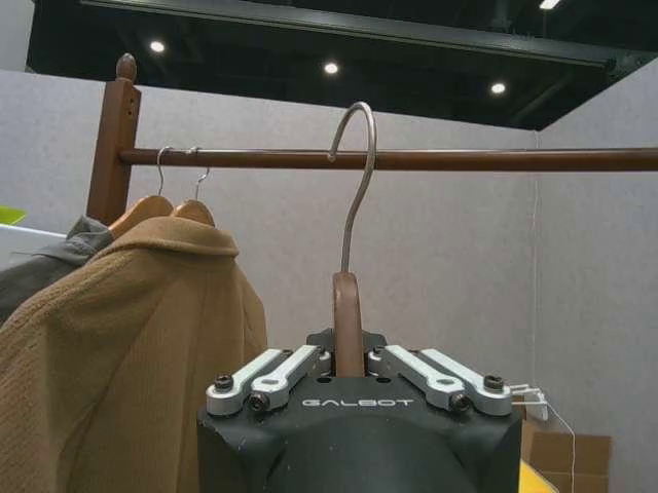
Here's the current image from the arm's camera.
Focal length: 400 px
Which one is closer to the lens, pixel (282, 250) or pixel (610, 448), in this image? pixel (610, 448)
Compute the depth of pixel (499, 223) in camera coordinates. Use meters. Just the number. 2.13
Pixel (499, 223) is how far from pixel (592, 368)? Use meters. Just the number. 0.82
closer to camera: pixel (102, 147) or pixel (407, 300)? pixel (102, 147)
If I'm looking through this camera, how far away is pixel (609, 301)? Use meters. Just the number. 1.57
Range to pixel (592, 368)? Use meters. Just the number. 1.64
